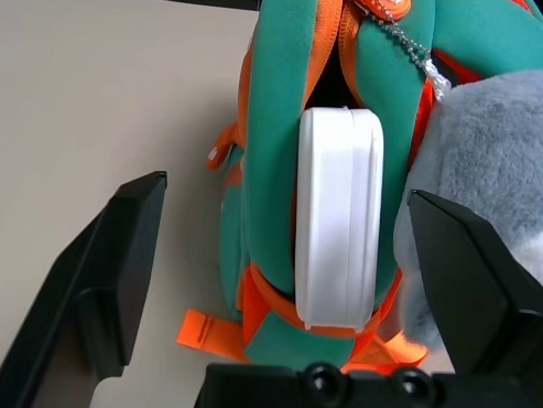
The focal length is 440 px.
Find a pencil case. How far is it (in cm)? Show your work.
Location: (337, 215)
Endpoints: (297, 220), (379, 224)
Size in pixels = sqrt((379 - 297)**2 + (224 - 220)**2) = 82 px
Real size ~ 3.0 cm
Distance = focal length * real size / size in pixels = 440 * 3.0 / 82 = 16.1 cm
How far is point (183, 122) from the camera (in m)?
0.44
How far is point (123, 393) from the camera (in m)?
0.29
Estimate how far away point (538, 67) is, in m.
0.16
